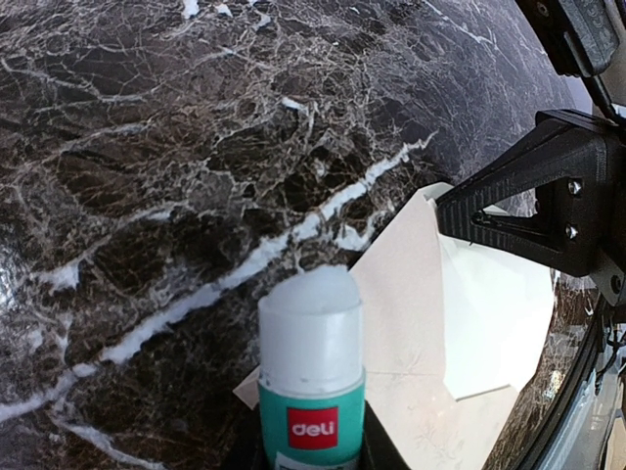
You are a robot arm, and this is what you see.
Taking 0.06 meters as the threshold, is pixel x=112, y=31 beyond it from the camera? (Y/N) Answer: Y
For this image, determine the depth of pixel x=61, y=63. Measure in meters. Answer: 0.076 meters
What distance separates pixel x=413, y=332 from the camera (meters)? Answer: 0.131 meters
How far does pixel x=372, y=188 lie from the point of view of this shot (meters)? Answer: 0.131 meters
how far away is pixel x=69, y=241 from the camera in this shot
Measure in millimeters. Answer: 75 millimeters
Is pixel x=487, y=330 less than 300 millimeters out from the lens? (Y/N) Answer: Y
